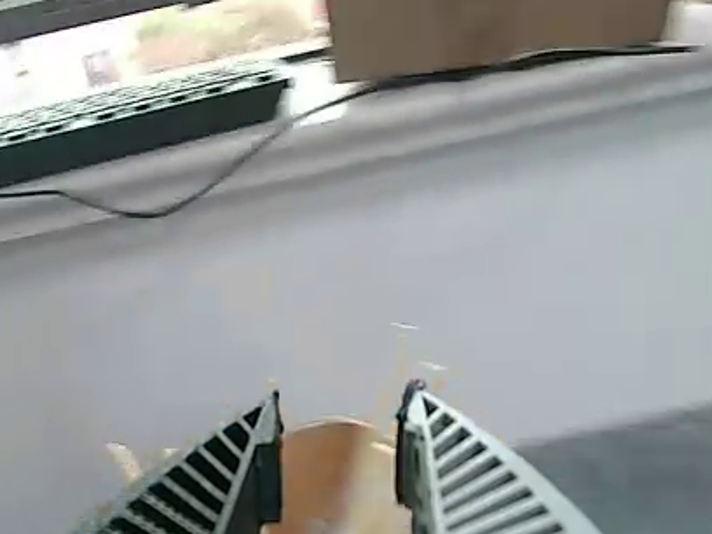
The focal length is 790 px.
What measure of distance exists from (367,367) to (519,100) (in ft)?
0.67

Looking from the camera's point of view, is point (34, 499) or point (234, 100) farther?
point (34, 499)

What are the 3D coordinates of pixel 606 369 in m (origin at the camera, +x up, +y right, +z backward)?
(-0.072, 0.176, -0.564)

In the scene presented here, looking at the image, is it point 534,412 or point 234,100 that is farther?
point 534,412

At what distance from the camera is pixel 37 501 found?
553 mm

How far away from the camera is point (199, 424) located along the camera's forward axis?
0.54 m

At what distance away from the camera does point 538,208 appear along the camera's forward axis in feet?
1.67

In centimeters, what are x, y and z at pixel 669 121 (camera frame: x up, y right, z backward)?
(8.8, 19.0, -49.4)

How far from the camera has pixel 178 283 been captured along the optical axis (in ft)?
1.64

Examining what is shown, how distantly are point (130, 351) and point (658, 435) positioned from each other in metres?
0.36

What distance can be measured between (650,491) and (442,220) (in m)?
0.21

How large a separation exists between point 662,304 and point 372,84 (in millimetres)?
250

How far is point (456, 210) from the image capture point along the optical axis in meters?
0.50

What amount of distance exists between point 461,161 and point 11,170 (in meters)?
0.26

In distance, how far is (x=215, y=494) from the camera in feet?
0.34

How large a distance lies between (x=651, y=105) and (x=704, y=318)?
0.16 metres

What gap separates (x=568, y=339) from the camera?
55.1 centimetres

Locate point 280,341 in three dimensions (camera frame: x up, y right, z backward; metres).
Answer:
(-0.050, -0.051, -0.525)

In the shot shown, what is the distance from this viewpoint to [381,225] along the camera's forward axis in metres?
0.50

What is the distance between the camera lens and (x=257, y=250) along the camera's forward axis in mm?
496
